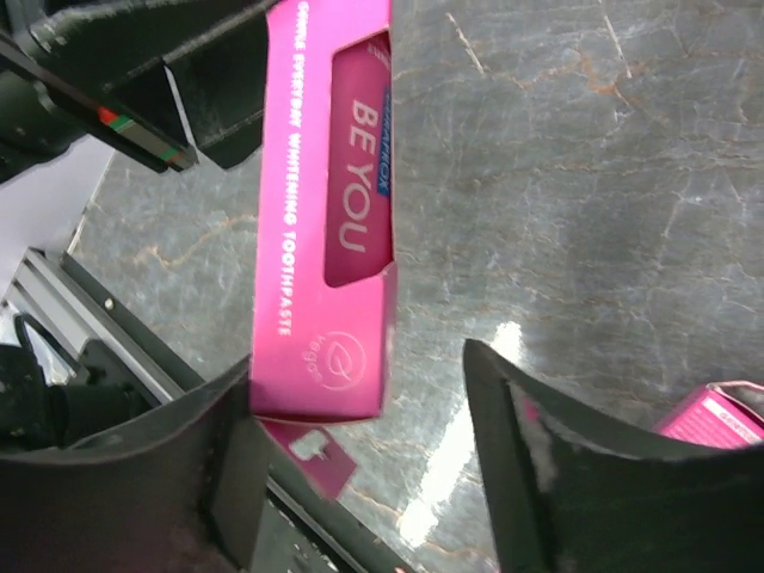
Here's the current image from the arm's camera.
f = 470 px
Operator: Could you tell me how far to the left or right the pink toothpaste box at column 325, row 273 is from the fingers in metres? A rough figure will do. Use a full sentence.
Robot: The horizontal offset in the image from the tool tip to the pink toothpaste box at column 325, row 273 is 0.01 metres left.
